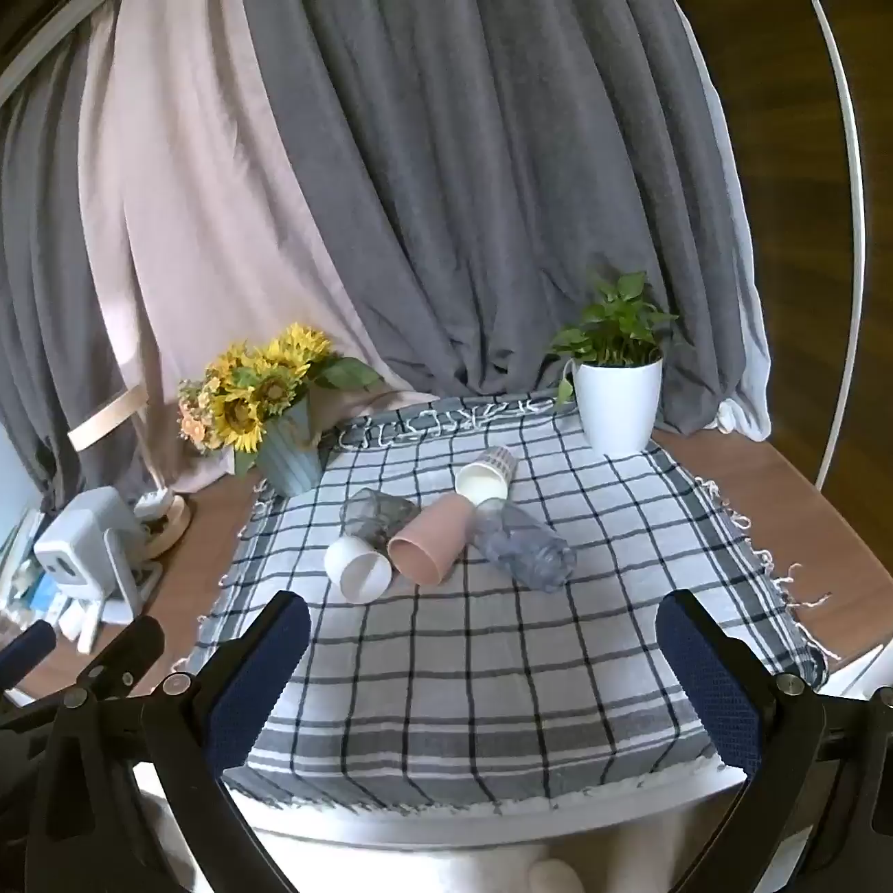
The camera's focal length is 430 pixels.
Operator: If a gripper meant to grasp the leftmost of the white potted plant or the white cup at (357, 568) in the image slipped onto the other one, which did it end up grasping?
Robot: The white potted plant.
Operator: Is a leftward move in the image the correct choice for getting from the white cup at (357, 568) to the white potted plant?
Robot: No.
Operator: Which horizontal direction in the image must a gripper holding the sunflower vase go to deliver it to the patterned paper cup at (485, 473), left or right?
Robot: Right.
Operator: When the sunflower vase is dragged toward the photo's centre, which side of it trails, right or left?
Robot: Left.
